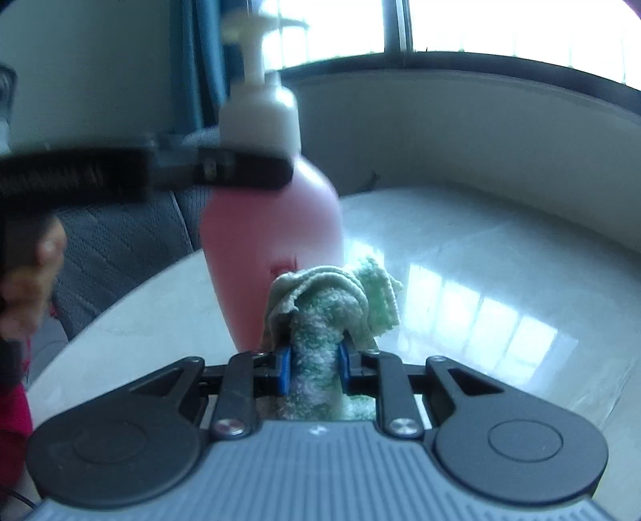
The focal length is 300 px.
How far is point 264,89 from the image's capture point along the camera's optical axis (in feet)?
0.44

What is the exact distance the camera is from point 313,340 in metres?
0.12

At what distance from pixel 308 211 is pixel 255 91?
7.4 cm

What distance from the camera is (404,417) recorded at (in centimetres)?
6.3

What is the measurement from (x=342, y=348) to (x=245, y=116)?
12.4cm

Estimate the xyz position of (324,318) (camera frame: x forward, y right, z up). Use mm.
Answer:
(123, -1, -17)

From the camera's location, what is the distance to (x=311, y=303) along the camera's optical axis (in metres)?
0.12

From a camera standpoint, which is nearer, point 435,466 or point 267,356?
point 435,466

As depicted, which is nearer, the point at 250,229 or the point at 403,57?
the point at 250,229

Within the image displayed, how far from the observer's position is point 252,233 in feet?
0.51

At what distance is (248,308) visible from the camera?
0.563ft

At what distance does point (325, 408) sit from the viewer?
112 mm

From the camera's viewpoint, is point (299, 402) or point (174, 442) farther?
point (299, 402)

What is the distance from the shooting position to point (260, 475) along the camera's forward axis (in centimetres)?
4.6

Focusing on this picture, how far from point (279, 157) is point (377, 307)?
0.09m

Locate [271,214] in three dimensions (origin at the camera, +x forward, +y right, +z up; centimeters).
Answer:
(15.3, -2.8, 3.3)

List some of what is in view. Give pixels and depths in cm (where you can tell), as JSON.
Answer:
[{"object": "table", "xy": [481, 261]}, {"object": "pink pump bottle", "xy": [273, 225], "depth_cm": 15.5}, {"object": "green cloth", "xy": [333, 309], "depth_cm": 12.5}]

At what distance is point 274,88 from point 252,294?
11.8cm
